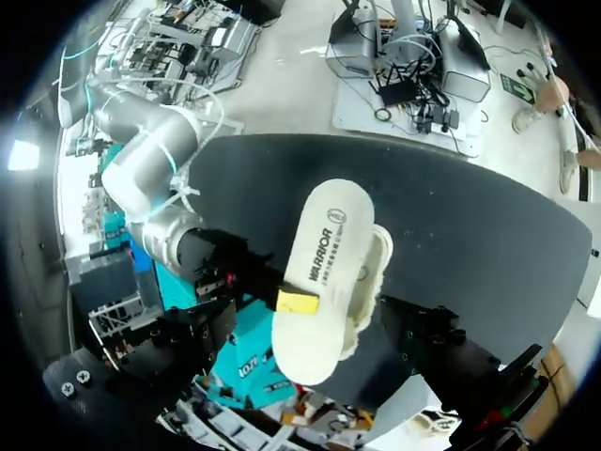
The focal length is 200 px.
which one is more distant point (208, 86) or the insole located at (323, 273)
point (208, 86)
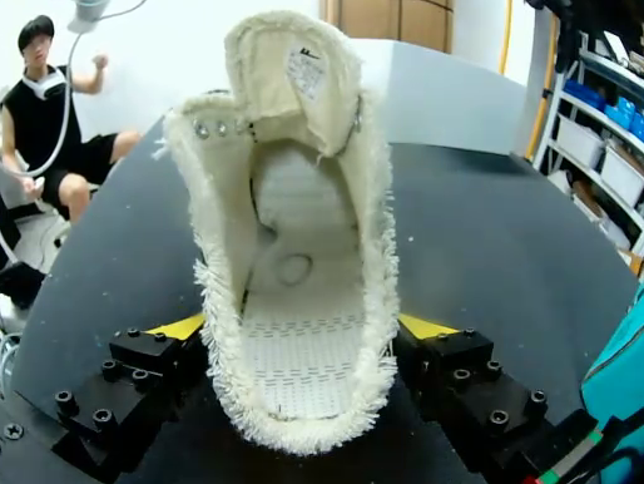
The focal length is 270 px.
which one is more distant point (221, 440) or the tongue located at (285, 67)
the tongue located at (285, 67)
